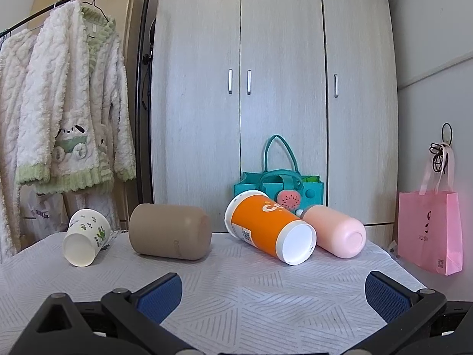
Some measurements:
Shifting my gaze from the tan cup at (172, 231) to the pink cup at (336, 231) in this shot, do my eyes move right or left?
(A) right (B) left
(A) right

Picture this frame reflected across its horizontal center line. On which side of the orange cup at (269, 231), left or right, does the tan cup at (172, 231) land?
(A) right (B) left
(B) left

